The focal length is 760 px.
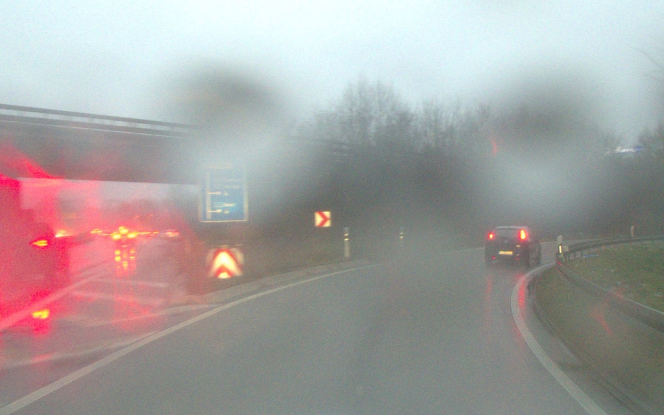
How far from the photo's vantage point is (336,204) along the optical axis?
26187 mm

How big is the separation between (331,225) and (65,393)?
19.5 metres

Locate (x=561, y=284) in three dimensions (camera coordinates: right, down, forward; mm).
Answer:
(5378, 1706, 17644)

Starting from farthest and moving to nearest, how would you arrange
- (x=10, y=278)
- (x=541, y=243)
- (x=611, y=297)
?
(x=10, y=278) → (x=541, y=243) → (x=611, y=297)

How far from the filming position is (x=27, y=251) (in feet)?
69.6

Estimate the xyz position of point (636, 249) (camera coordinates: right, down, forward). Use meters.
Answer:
(12.97, 1.70, 32.01)

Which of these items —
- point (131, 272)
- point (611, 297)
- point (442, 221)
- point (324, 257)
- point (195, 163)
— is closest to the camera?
point (611, 297)

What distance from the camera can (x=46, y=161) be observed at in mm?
42269

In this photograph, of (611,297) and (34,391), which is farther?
(611,297)

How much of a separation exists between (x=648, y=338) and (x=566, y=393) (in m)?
2.29

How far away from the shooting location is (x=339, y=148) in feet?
85.7

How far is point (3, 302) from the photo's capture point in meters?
21.0

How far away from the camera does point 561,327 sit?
11772 mm

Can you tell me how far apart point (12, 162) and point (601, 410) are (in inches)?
1559

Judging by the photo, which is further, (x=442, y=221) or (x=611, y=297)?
(x=442, y=221)

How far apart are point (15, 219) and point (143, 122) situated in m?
20.0

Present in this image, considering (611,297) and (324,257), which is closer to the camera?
(611,297)

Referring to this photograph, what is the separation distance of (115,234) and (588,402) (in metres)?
63.8

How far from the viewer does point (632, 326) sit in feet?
31.8

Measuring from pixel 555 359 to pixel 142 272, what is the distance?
11096 mm

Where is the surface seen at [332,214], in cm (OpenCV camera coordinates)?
(0, 25, 2621)

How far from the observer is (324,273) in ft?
85.7

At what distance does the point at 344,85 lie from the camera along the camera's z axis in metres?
25.9
